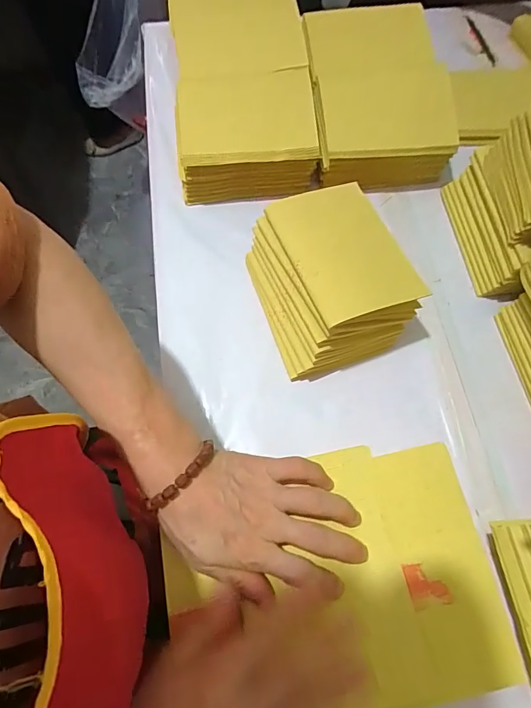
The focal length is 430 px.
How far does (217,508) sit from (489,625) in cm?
20.1

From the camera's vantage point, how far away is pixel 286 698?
225 millimetres

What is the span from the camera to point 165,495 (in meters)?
0.280

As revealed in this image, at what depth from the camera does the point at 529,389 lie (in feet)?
1.535

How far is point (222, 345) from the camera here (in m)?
0.517

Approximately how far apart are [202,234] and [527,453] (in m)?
0.458

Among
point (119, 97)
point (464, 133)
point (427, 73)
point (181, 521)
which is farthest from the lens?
point (119, 97)

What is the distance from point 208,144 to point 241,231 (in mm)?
134

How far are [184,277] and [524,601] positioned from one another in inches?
19.05

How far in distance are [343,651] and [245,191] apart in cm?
50.0

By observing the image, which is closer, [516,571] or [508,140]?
[516,571]

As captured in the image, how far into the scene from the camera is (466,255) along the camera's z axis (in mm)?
552

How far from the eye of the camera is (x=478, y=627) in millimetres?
292

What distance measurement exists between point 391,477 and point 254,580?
12.6 cm

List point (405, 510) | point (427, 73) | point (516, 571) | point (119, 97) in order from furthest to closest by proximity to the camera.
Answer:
point (119, 97) → point (427, 73) → point (516, 571) → point (405, 510)

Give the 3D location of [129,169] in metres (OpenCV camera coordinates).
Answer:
(-0.572, -0.778, 1.817)

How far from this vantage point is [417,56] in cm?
51.9

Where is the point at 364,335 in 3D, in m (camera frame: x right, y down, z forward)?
(0.102, -0.020, 0.448)

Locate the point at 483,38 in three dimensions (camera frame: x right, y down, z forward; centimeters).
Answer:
(36.2, -52.4, 71.8)

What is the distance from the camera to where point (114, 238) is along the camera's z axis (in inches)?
65.99

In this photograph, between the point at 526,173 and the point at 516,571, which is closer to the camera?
the point at 516,571

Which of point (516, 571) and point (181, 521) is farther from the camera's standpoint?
point (516, 571)

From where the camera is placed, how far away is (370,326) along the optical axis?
1.414 ft
